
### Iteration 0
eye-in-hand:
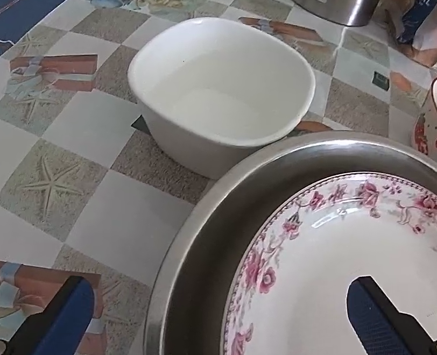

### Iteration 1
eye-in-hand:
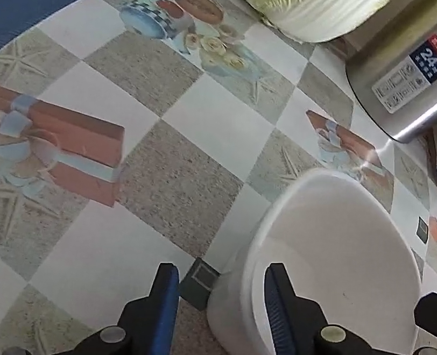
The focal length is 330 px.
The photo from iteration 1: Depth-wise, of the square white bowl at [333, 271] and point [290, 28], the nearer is the square white bowl at [333, 271].
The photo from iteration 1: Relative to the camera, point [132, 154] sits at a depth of 18.1 centimetres.
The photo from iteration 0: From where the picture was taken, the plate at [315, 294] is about 16.0 centimetres away.
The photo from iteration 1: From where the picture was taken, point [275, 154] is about 23.3 centimetres away.
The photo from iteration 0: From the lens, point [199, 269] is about 13.5 centimetres away.
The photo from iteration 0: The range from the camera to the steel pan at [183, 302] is 12.6 centimetres.
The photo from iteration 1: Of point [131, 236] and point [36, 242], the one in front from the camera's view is point [36, 242].
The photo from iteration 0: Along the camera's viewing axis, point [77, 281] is 9.9 centimetres out.
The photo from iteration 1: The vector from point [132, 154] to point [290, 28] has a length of 21.2 centimetres.
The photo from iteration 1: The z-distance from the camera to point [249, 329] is 10.1 centimetres.
